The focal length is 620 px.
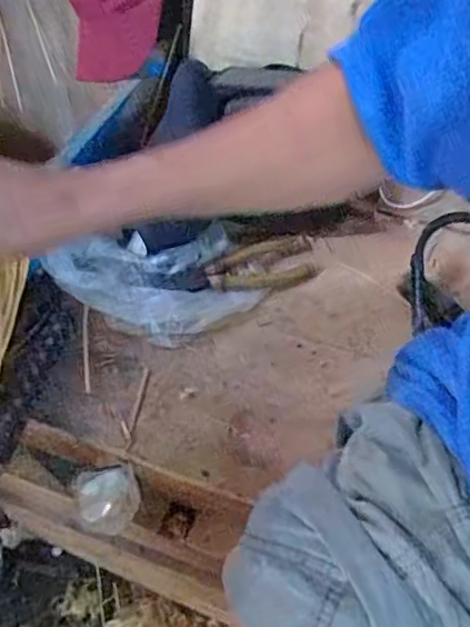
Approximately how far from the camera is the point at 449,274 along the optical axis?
0.65 metres

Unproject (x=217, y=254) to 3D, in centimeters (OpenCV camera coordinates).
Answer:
(-1.8, -6.0, 62.0)

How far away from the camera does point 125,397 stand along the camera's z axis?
56.1cm

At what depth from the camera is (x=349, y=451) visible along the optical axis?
0.41 m

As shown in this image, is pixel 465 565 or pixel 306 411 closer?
pixel 465 565

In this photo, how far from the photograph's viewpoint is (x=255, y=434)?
0.53m

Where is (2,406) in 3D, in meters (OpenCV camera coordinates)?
(-0.190, 0.075, 0.520)

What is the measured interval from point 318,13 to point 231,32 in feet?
0.32

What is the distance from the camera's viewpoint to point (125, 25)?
2.392ft

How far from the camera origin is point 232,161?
0.39 meters

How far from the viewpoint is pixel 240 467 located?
518 millimetres

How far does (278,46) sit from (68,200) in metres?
0.41

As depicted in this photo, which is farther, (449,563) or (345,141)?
(345,141)

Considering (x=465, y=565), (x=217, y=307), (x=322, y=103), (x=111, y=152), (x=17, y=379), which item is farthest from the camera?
(x=111, y=152)

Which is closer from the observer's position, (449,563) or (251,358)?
(449,563)

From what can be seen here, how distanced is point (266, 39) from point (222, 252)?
25.6 cm

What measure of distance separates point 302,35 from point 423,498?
520mm

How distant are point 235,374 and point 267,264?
14.2 cm

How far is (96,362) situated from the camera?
0.57 metres

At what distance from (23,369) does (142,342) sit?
0.345 feet

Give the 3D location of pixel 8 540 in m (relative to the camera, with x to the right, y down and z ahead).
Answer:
(-0.253, 0.253, 0.718)

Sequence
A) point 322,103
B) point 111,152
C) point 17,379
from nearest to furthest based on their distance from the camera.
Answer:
point 322,103
point 17,379
point 111,152

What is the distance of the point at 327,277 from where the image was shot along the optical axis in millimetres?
647
